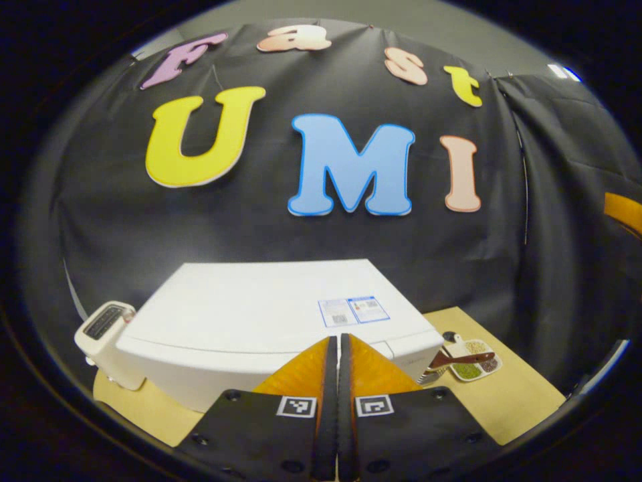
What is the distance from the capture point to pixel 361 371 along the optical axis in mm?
92

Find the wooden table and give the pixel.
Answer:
(524,395)

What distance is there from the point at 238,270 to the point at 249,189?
0.783 feet

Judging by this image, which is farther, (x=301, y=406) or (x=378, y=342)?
(x=378, y=342)

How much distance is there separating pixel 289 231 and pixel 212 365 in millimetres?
424

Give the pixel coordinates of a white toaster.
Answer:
(103, 335)

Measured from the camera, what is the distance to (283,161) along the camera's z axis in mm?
509

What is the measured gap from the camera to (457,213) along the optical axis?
0.61 meters

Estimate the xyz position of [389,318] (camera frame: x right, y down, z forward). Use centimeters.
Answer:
(8.9, 11.5, 25.4)

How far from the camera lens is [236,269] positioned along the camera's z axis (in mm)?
393

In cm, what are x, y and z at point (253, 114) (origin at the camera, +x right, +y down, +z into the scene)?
(-18.9, -38.3, 46.1)

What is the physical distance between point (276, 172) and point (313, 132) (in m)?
0.16

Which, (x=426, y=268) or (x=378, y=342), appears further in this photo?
(x=426, y=268)

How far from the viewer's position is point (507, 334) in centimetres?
64.1

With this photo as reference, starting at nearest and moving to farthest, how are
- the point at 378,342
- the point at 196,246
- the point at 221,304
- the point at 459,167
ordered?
1. the point at 378,342
2. the point at 221,304
3. the point at 196,246
4. the point at 459,167

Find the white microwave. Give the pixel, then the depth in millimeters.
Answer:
(264, 314), 261 millimeters

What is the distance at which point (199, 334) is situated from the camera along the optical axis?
205mm

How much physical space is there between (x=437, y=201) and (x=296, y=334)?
60.5cm

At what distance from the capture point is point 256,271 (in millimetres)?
391

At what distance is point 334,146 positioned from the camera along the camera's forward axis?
519mm
